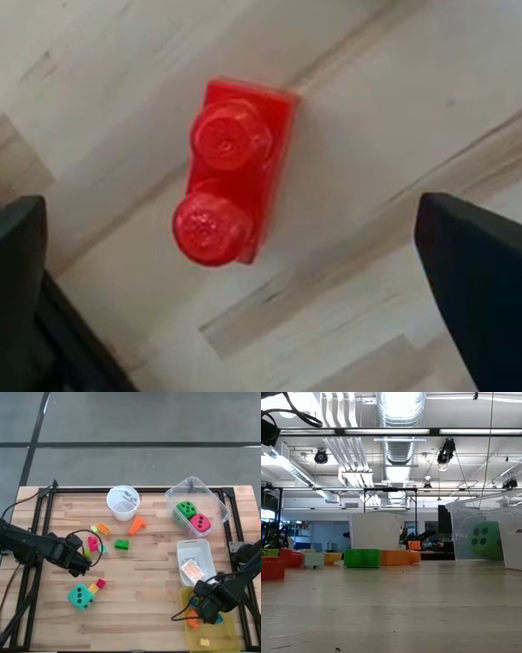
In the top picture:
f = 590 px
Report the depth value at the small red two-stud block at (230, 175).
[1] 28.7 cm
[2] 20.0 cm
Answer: 2
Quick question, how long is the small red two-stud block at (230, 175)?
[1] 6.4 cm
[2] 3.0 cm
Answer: 1
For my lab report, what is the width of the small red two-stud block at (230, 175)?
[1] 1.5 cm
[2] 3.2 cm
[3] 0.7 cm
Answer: 2
